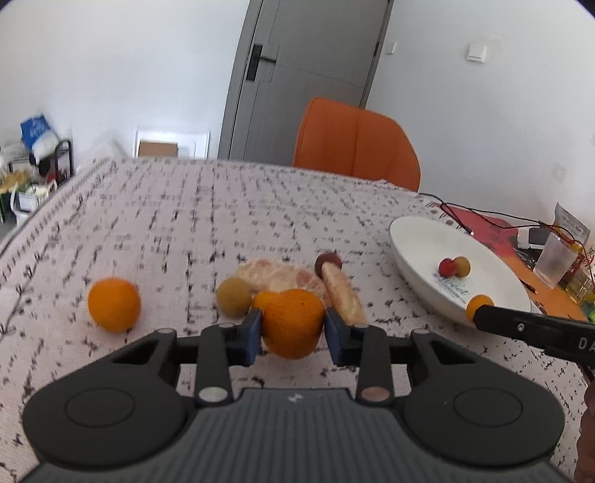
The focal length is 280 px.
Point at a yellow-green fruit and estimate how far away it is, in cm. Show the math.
Location: (234, 294)
Edge pixels: (230, 278), (237, 317)
Apparent size = sqrt((237 - 230)^2 + (317 - 278)^2) = 40 px
Physical size ≈ 2.9 cm
Depth = focal length * physical size / apparent size = 280 * 2.9 / 40 = 20.3 cm
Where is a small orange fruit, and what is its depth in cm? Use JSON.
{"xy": [114, 301], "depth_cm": 14.3}
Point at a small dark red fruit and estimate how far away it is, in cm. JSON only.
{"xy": [447, 269], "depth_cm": 29.7}
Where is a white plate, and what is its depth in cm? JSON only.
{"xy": [422, 242], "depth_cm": 34.0}
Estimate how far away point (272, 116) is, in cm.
154.7
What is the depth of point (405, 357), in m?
0.09
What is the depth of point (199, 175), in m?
0.40
